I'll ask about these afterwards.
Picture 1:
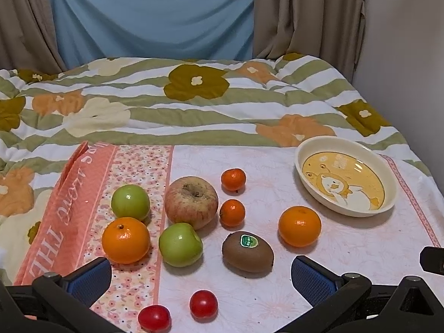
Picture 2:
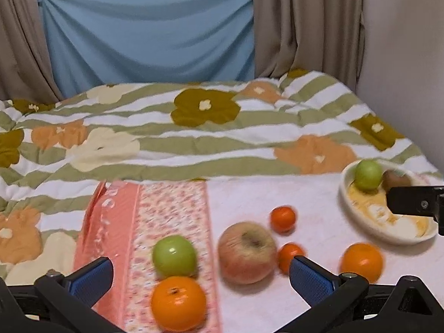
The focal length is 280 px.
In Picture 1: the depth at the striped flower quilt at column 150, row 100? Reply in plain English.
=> It's about 100.1 centimetres away.
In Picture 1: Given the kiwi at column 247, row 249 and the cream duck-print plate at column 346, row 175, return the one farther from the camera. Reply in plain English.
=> The cream duck-print plate, by depth.
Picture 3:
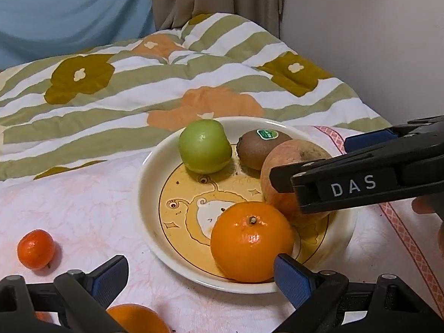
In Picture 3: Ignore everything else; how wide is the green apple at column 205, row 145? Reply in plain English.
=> It measures about 4.8 centimetres.
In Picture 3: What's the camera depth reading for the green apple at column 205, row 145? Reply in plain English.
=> 25.7 centimetres or so.
